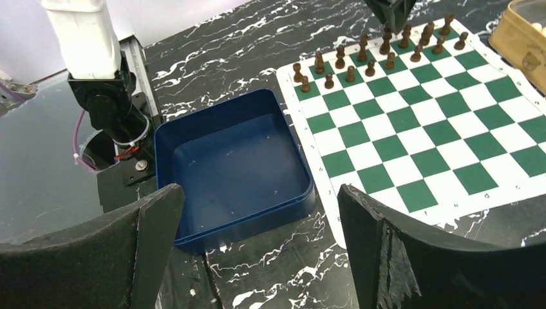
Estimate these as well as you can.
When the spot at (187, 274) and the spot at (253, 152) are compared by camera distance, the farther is the spot at (253, 152).
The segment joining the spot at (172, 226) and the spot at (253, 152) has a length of 28.5 centimeters.
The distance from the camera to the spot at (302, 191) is 36.7 centimeters.
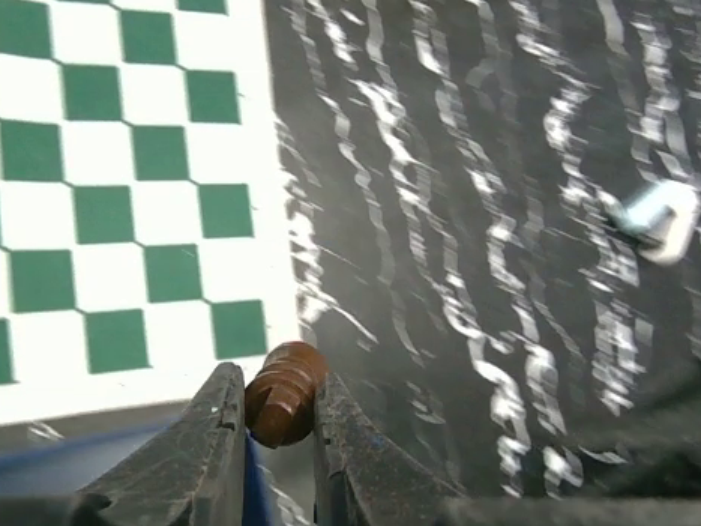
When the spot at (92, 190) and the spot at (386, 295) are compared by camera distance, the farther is the spot at (386, 295).
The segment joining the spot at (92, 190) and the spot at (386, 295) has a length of 20.1 centimeters.
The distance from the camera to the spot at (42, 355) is 34.1 centimeters.
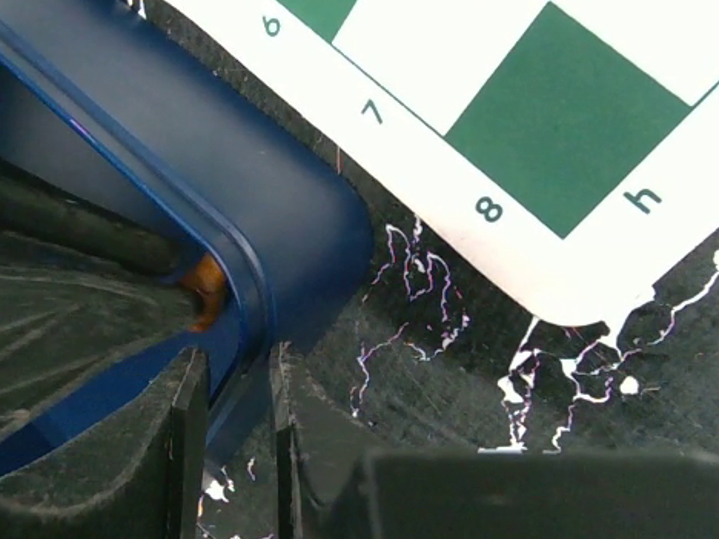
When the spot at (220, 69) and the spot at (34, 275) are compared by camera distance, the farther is the spot at (220, 69).
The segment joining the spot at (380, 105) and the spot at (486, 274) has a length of 5.0 centimeters.
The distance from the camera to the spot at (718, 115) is 14.2 centimeters.
